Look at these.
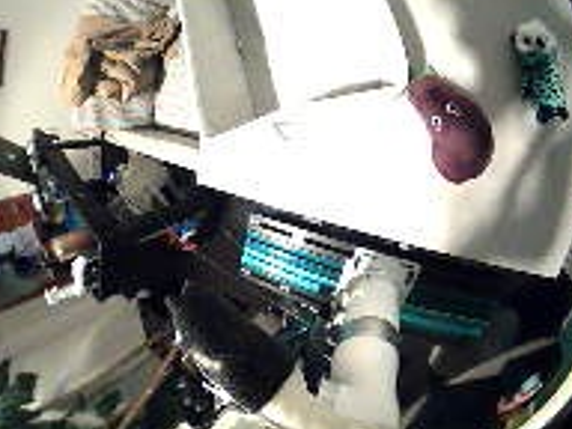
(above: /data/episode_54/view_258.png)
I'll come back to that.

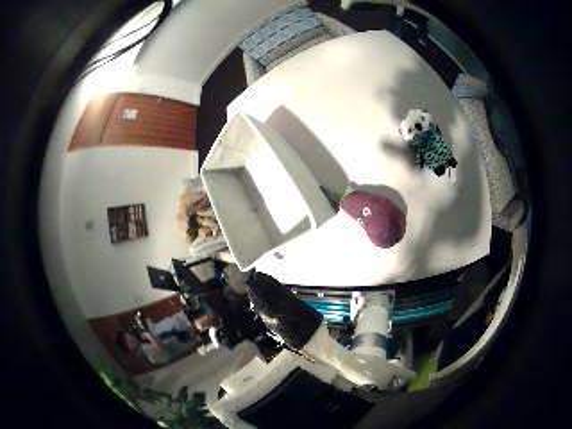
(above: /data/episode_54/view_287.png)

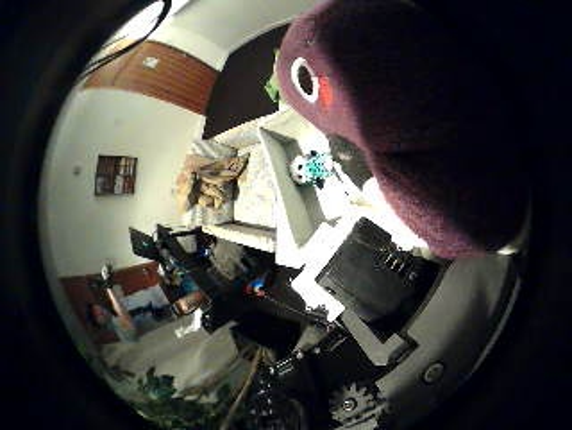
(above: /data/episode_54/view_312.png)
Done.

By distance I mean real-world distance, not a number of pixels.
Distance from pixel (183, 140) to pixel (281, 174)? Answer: Roughly 2.533 m in a straight line.
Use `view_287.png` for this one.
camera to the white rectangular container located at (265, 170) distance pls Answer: Roughly 0.422 m from the viewpoint.
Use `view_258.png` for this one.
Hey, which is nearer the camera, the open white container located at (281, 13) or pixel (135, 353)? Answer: The open white container located at (281, 13), I think.
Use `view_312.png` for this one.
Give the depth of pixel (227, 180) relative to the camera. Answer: I'd estimate 0.869 m.
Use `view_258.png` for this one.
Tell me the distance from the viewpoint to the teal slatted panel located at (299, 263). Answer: Somewhere near 0.501 m.
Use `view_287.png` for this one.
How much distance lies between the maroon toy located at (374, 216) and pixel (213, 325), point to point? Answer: About 1.008 m, straight-line.
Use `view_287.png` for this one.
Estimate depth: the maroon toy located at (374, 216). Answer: Close to 0.211 m.
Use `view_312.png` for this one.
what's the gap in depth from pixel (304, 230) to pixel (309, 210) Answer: Roughly 0.063 m farther from the camera.
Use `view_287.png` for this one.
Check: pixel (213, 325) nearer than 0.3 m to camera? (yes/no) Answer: No
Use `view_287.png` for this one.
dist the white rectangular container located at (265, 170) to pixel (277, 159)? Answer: Just about 0.216 m.
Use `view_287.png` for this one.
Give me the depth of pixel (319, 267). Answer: 0.366 m from the camera.
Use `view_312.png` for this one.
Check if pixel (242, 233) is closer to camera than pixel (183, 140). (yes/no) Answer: Yes
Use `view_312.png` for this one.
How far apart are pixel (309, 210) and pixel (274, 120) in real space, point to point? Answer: Approximately 0.272 m.
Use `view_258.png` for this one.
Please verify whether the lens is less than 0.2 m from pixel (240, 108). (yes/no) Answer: No
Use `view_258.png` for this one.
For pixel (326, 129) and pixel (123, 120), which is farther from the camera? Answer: The more distant is pixel (123, 120).
